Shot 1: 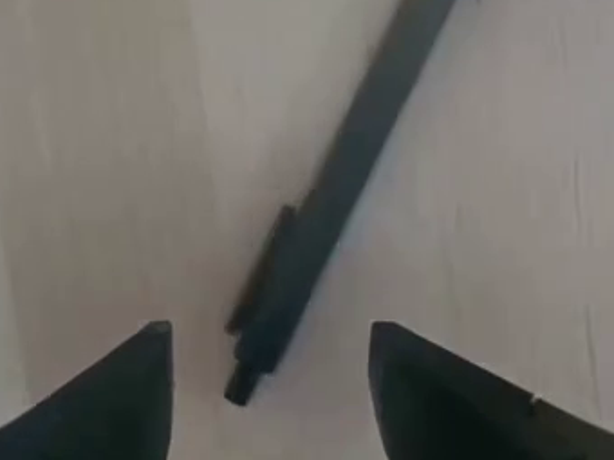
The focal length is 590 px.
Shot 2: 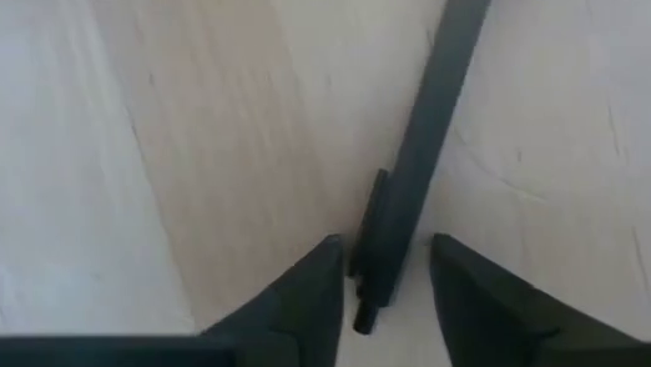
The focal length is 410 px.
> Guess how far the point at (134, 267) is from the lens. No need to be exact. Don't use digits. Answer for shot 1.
one hundred twenty-three millimetres
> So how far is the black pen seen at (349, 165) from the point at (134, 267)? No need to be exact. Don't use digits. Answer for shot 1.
fifty-one millimetres
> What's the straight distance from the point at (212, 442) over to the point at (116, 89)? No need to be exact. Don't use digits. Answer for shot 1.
eighty millimetres
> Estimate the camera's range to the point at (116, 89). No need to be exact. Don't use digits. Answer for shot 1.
one hundred twenty millimetres
